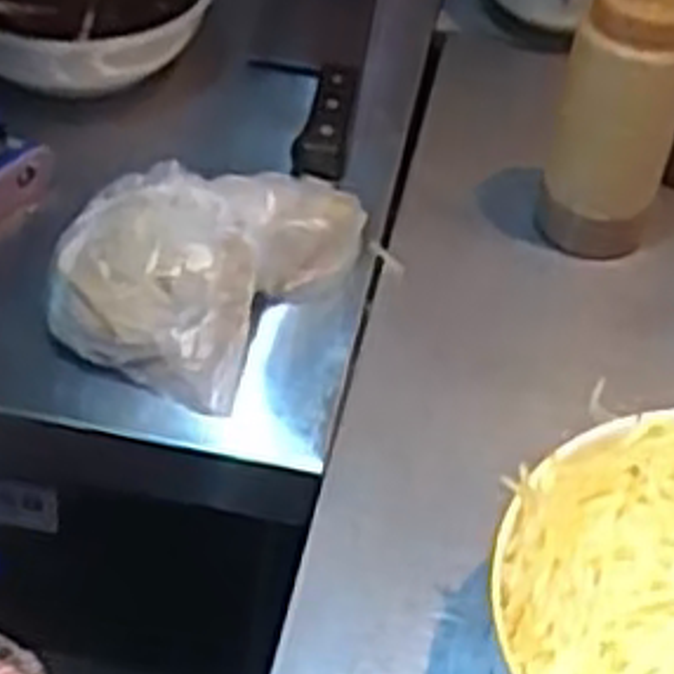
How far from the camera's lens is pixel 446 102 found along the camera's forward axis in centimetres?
99.5

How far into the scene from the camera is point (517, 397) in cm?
79.0

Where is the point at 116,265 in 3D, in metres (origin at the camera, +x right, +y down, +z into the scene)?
(-0.106, -0.034, 0.712)

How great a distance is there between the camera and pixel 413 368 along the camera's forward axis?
2.678 ft

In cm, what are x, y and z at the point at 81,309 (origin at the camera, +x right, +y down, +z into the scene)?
(-12.4, -1.3, 71.9)

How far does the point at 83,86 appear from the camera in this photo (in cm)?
91.8

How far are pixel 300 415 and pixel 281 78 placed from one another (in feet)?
0.999

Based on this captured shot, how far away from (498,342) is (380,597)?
0.627 ft

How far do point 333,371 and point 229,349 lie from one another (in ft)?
0.183

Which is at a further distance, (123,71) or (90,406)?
(123,71)

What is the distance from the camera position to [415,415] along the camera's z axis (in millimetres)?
795

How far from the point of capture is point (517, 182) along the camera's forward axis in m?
0.913

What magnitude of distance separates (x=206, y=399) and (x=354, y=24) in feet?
1.698

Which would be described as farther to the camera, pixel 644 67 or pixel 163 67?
pixel 163 67

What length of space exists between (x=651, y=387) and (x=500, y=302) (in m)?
0.109

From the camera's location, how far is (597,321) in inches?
32.78

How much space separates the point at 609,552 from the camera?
61.0cm

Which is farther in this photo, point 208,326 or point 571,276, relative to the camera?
point 571,276

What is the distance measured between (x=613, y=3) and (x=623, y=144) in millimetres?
89

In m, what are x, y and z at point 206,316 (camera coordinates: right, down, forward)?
(-0.064, -0.010, 0.724)

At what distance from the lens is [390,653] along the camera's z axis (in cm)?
65.7
